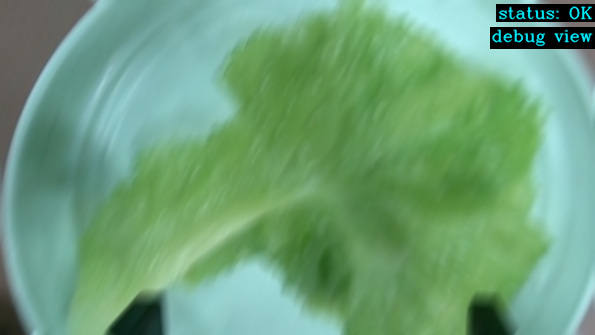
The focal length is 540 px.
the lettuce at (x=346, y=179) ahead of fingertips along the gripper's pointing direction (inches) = 0.6
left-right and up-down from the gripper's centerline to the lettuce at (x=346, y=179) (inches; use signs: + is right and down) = [0.4, -1.7]
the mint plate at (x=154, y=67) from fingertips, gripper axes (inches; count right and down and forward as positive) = [-2.1, -3.2, 0.5]
